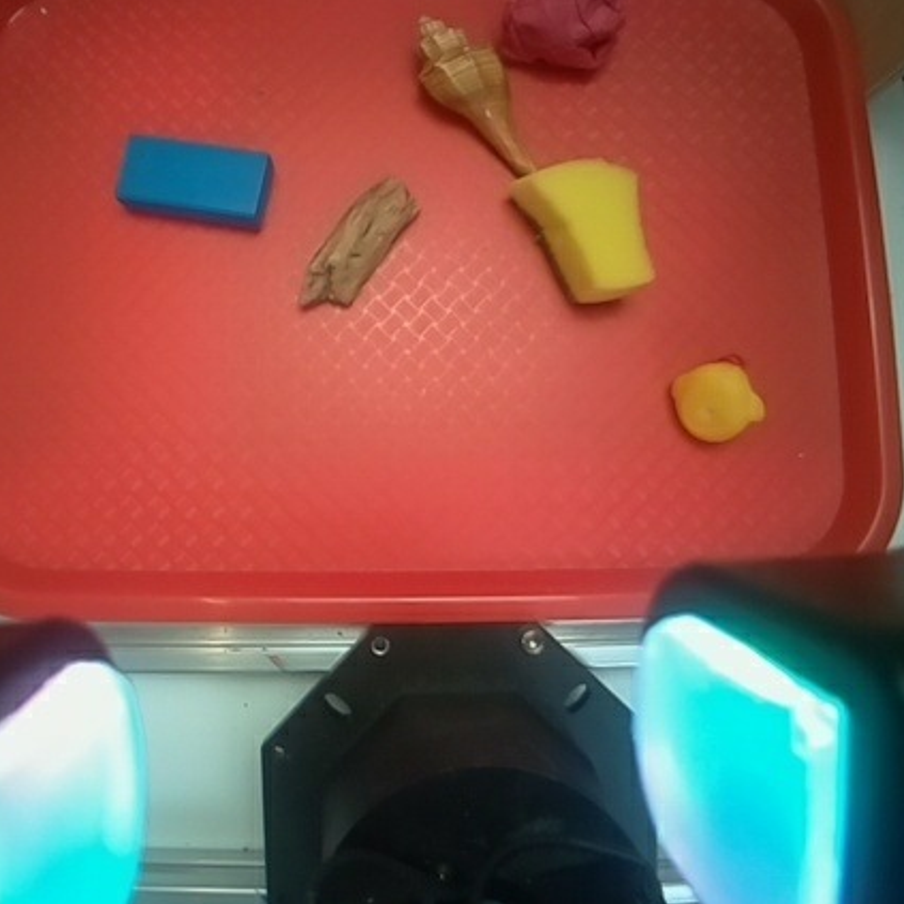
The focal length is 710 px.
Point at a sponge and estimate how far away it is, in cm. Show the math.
Location: (172, 176)
Endpoints: (122, 169), (268, 193)
Apparent size = sqrt((268 - 122)^2 + (193 - 169)^2) = 148 px
Real size: about 6.3 cm
Depth = focal length * real size / apparent size = 710 * 6.3 / 148 = 30.2 cm
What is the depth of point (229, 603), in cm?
28.2
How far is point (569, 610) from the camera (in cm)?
28.2
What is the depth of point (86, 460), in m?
0.296
